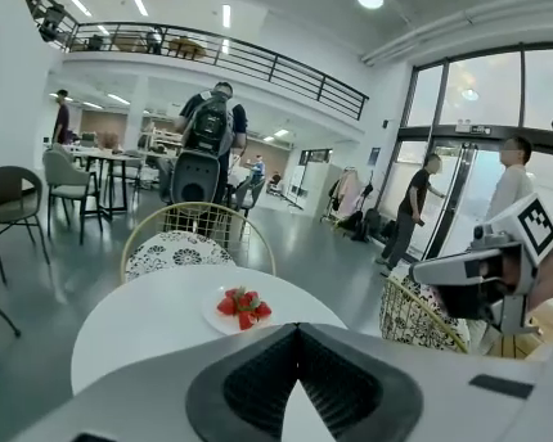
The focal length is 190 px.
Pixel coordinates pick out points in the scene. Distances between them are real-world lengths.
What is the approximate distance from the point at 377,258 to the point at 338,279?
4.268 ft

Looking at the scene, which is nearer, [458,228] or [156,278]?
[156,278]

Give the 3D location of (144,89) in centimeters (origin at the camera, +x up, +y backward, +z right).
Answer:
(272.7, -323.9, -275.7)

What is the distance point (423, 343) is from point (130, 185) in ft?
13.467

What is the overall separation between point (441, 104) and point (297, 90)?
3.148 m

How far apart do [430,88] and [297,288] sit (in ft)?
16.936

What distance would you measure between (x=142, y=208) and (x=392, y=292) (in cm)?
323.7

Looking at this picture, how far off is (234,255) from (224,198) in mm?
633

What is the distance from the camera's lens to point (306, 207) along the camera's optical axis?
5243mm

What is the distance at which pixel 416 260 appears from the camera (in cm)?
306.8

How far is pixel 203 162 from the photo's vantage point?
1329mm

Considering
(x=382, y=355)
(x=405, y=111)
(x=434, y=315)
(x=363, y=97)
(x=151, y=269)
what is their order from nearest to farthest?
(x=382, y=355) → (x=434, y=315) → (x=151, y=269) → (x=405, y=111) → (x=363, y=97)

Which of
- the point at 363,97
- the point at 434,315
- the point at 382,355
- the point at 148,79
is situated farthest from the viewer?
the point at 363,97

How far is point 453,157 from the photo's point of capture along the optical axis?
2.626 meters

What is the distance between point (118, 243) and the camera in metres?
1.656

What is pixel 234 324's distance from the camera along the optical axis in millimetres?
324

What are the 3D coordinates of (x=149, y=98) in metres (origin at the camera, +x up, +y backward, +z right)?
(2.768, -3.635, -2.883)

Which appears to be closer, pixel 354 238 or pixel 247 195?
pixel 247 195

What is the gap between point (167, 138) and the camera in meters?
3.952

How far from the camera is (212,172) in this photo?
4.499 feet

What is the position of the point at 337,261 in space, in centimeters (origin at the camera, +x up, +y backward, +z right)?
(-58.0, -265.3, 87.0)

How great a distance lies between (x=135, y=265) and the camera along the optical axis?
1.930 ft

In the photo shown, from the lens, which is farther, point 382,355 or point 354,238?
point 354,238
